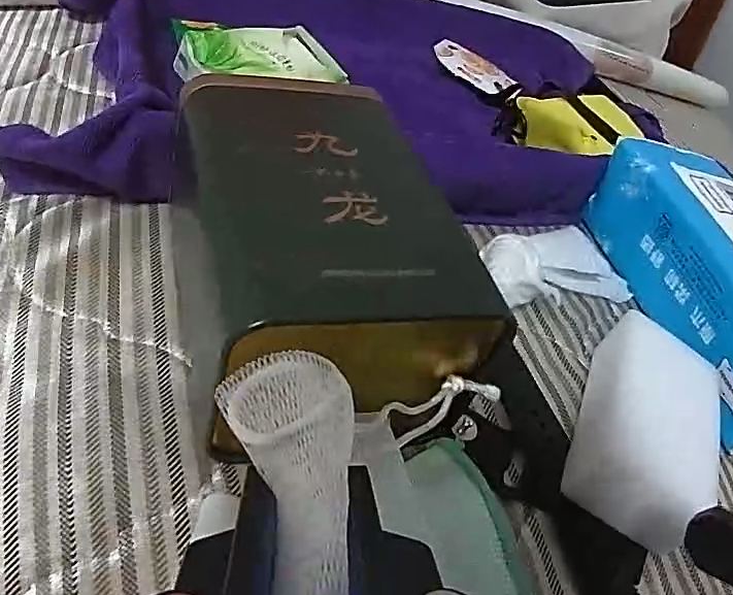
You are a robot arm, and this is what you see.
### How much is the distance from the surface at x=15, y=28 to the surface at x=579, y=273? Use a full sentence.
The surface at x=15, y=28 and the surface at x=579, y=273 are 14.1 inches apart.

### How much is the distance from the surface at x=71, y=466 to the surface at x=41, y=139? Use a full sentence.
The surface at x=71, y=466 and the surface at x=41, y=139 are 5.0 inches apart.

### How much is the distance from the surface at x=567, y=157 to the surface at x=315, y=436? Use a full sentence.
The surface at x=567, y=157 and the surface at x=315, y=436 are 9.3 inches apart.

